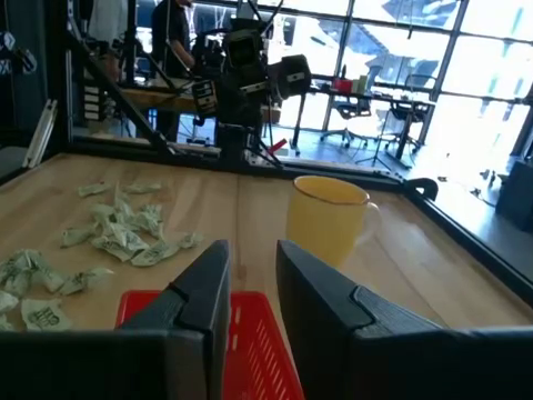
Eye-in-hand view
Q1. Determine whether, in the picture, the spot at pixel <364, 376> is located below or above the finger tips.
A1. The spot at pixel <364, 376> appears below the finger tips in the picture.

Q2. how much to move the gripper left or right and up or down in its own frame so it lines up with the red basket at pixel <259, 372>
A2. Move the gripper 0.013 metres to the right and 0.156 metres down.

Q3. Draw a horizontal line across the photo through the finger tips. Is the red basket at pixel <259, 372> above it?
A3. No.

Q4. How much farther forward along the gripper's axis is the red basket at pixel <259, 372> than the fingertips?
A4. It's 0.107 metres.

